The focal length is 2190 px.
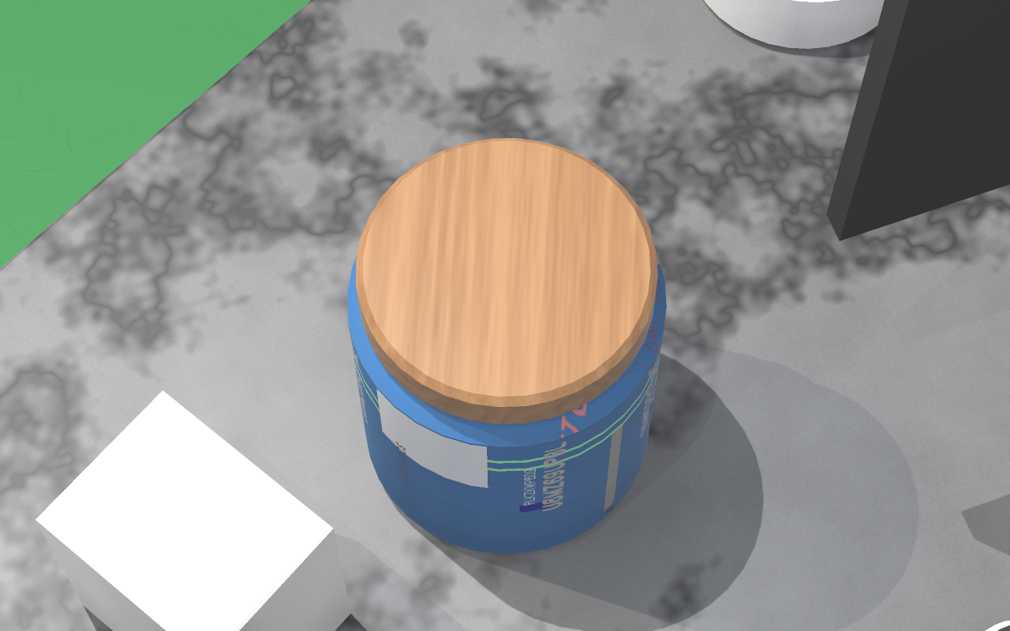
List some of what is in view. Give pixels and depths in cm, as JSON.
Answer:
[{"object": "jar", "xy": [506, 343], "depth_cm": 55.8}]

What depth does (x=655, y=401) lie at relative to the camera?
66.8 cm

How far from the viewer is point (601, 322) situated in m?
0.560

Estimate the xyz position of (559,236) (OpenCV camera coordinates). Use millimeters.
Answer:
(14, -21, 571)

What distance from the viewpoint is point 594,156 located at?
0.706 metres

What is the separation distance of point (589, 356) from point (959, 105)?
4.58 inches

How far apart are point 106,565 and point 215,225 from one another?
0.157m

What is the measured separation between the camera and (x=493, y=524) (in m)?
0.619

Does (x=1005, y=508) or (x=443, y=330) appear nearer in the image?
(x=443, y=330)

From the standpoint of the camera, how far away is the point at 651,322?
57.8 centimetres

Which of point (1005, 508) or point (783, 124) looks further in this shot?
point (783, 124)

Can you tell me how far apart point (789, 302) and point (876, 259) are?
0.032m

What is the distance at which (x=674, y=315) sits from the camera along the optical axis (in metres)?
0.681

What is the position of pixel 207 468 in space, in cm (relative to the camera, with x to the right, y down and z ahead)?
(-7.9, 4.1, 58.1)

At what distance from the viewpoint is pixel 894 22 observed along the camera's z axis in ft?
1.502

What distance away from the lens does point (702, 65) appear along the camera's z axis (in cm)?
72.1

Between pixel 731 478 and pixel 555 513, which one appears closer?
pixel 555 513
